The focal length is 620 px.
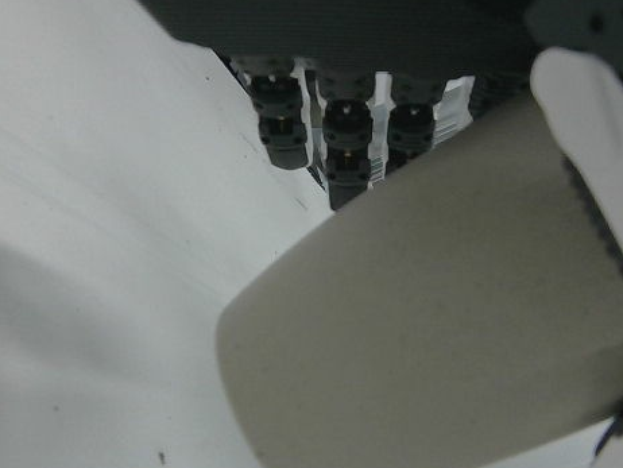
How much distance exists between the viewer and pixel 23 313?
28.7cm

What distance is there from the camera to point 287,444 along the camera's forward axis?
0.129 m

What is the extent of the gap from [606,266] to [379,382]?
0.148 ft

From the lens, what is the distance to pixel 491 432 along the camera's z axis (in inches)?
4.37

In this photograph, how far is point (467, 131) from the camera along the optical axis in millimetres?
116

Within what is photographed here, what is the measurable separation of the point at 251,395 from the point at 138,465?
21.7 centimetres

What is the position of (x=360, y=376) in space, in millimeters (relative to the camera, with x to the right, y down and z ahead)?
(9, 27, 118)

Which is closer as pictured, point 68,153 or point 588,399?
point 588,399

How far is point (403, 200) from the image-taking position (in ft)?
0.383

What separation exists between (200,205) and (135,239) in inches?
5.11

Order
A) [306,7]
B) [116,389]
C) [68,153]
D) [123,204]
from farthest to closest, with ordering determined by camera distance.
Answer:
[123,204]
[68,153]
[116,389]
[306,7]

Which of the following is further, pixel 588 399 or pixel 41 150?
pixel 41 150

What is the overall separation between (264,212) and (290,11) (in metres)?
0.617

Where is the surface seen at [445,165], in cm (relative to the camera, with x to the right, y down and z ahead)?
(2.5, -1.3, 11.4)

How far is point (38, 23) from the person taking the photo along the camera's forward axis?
407 millimetres

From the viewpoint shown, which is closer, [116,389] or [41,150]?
[116,389]

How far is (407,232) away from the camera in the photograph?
0.374ft

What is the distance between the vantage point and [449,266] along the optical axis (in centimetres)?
10.9

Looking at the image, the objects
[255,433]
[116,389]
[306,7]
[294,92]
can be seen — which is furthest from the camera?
[116,389]

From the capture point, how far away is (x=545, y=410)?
0.106 metres

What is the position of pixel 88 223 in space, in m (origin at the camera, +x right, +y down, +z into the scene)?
(-0.128, -0.006, 0.366)

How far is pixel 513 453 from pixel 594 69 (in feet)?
0.242
